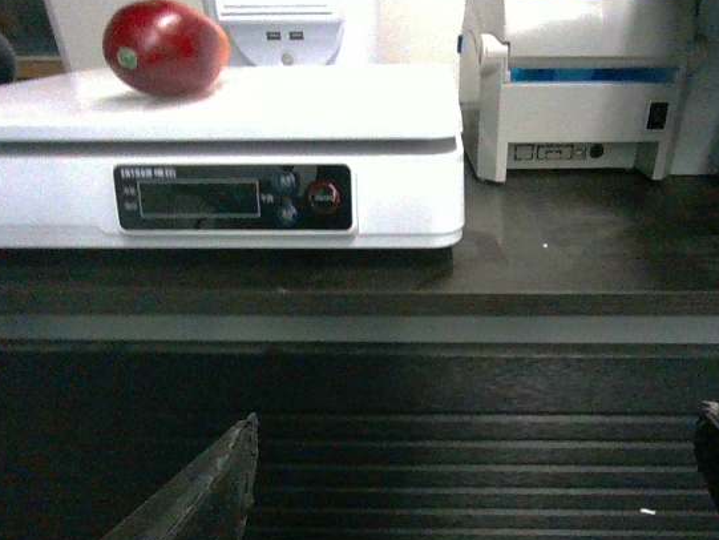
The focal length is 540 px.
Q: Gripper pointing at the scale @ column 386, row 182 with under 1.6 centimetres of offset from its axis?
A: Nope
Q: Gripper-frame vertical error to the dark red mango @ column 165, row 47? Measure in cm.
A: Up by 4.7 centimetres
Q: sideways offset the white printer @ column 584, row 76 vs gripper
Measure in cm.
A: Right by 11.7 centimetres
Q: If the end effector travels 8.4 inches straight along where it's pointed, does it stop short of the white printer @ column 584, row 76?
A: Yep
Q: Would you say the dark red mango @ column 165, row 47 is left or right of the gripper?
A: Left
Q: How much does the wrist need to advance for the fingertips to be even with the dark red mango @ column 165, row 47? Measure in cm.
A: 27.4 centimetres
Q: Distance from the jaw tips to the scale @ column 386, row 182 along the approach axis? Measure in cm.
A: 21.7 centimetres
